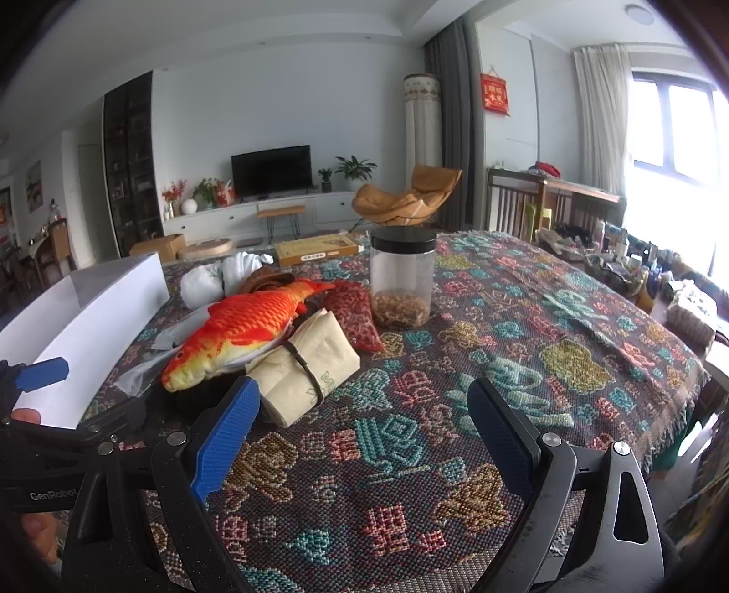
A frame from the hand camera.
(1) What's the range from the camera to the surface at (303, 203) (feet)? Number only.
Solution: 9.1
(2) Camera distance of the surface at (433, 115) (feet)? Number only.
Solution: 7.8
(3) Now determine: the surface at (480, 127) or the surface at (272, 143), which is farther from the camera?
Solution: surface at (272, 143)
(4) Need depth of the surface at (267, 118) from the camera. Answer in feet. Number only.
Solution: 8.0
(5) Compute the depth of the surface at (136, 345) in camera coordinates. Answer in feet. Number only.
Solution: 1.1
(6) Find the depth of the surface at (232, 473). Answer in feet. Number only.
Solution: 0.6
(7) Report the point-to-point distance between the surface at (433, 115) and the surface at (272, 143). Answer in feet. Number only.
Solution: 5.6
